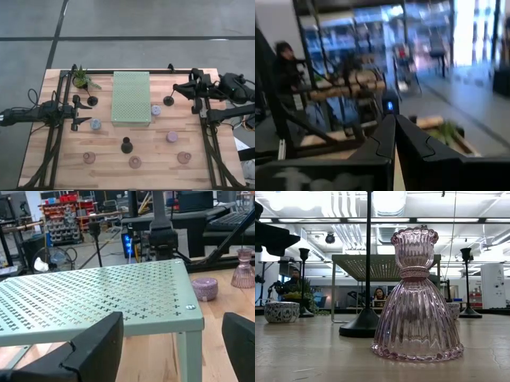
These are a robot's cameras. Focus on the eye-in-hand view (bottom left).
**Compute the depth of the lilac cup at (x=204, y=289) in camera coordinates.
A. 0.521 metres
B. 0.279 metres**
A.

**Is the lilac cup at (x=204, y=289) further left than the gripper is?
A. Yes
B. No**
B.

